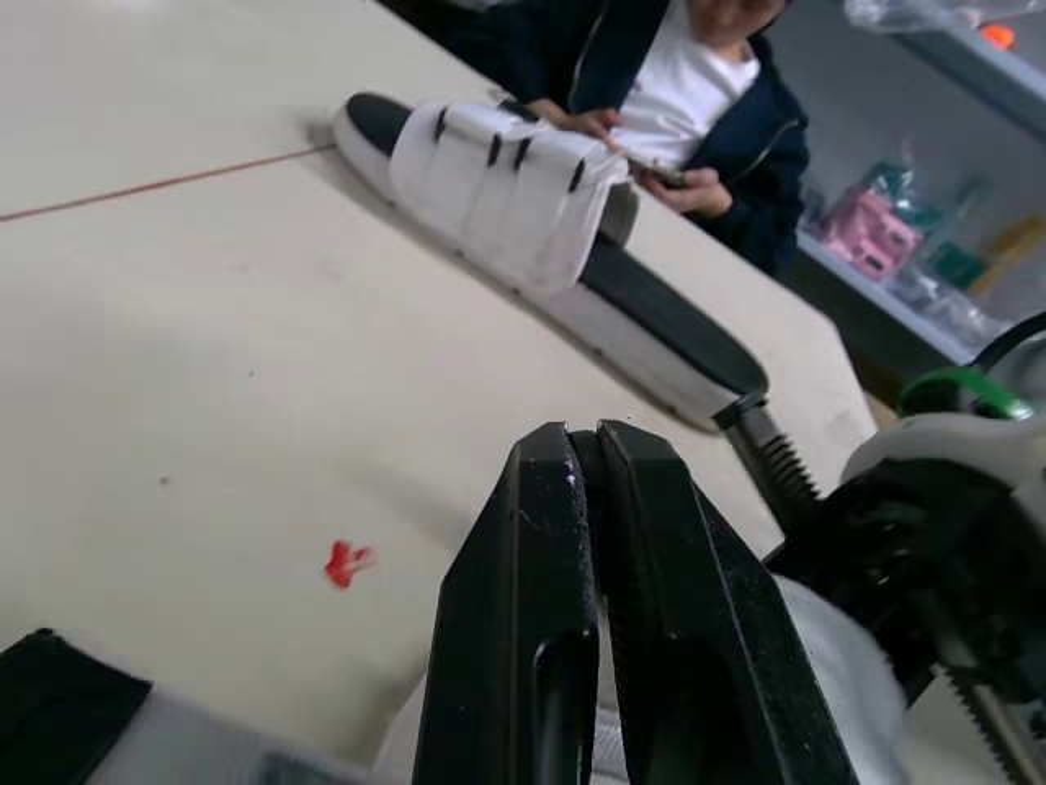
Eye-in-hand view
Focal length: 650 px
The real-world length of the white woven strap at (514, 188) comes to approximately 4.1 inches.
The span of the white woven strap at (514, 188) from edge to edge is 2.6 inches.
Relative to the camera, the white woven strap at (514, 188) sits at a depth of 11.8 inches.
